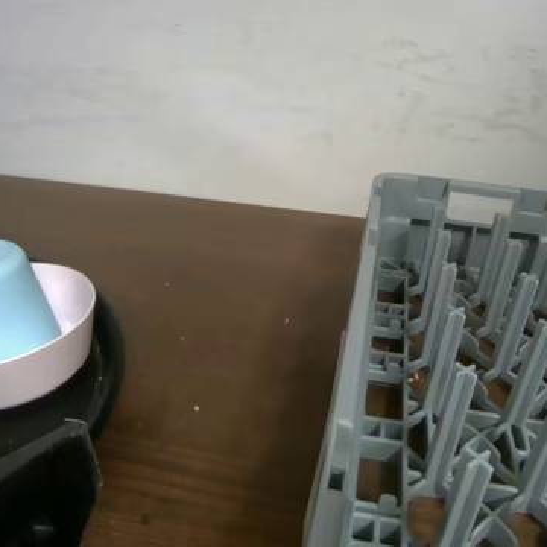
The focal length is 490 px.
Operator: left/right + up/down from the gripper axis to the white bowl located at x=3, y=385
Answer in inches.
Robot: 7.4 in left and 4.1 in down
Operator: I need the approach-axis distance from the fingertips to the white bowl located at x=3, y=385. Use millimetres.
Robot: 155 mm
